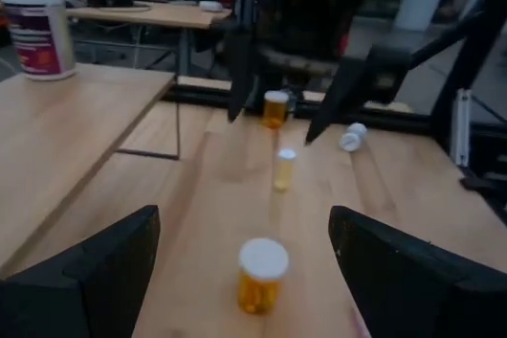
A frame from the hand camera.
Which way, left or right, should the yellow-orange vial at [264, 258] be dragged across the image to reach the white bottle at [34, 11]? left
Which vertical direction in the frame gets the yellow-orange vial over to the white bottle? up
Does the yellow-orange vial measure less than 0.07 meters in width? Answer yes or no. Yes
